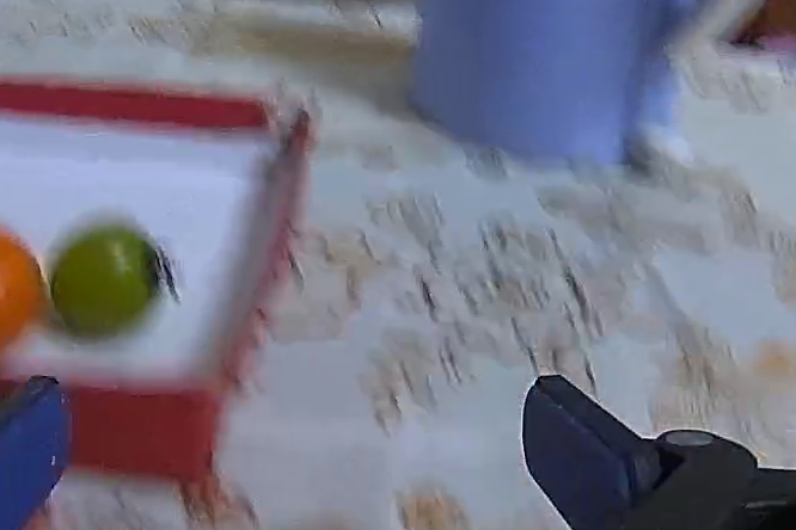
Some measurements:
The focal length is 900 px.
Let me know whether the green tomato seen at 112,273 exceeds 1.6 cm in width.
yes
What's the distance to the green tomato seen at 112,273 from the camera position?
The green tomato seen at 112,273 appears at a camera distance of 24.7 cm.
